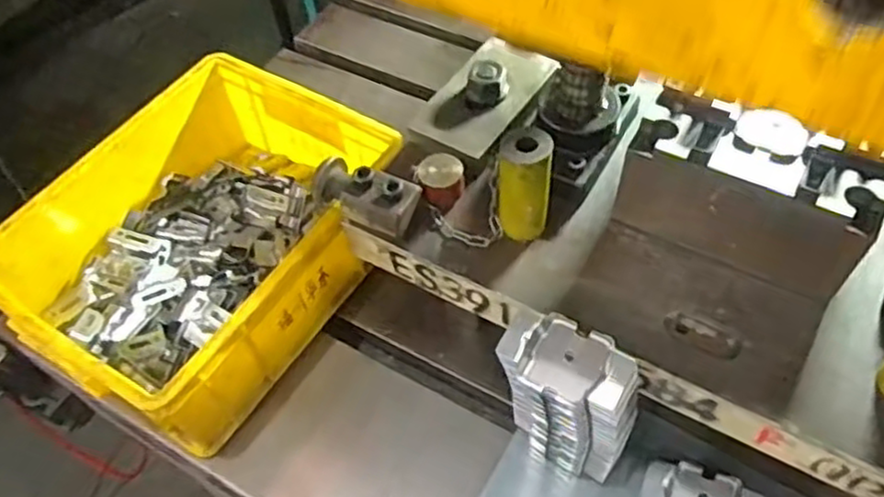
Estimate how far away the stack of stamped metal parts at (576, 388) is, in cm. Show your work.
Opposite edges: (567, 319), (567, 474)
True size ≈ 11.8 cm
Apparent size = 474 - 319 = 155 px
Focal length ≈ 700 px
Distance from the camera = focal length * true size / apparent size = 700 * 11.8 / 155 = 53.3 cm
